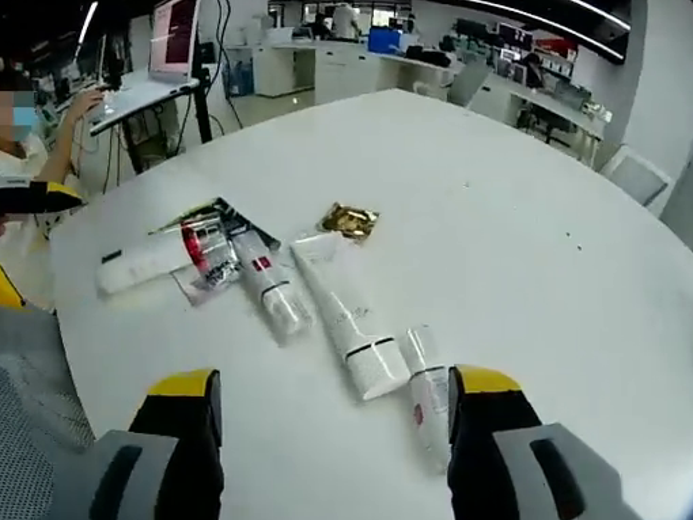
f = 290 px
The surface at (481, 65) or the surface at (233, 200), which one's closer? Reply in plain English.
Looking at the surface at (233, 200) and the surface at (481, 65), the camera sits closer to the surface at (233, 200).
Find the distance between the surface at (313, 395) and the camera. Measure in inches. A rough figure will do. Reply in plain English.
The surface at (313, 395) sits 8 in from the camera.
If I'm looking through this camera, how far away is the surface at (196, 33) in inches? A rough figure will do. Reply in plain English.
The surface at (196, 33) sits 16 in from the camera.
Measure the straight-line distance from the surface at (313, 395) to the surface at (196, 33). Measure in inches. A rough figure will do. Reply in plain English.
The estimated distance from the surface at (196, 33) to the surface at (313, 395) is 27 in.
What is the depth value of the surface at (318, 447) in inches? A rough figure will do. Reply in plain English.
From the lens, the surface at (318, 447) is about 7 in away.
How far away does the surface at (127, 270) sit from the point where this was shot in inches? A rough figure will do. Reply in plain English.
Looking through the camera, the surface at (127, 270) is about 10 in away.
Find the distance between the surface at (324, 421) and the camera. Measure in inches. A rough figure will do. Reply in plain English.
From the lens, the surface at (324, 421) is about 8 in away.
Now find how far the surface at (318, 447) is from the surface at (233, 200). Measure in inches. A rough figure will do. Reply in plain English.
A straight line from the surface at (233, 200) to the surface at (318, 447) would be 13 in long.
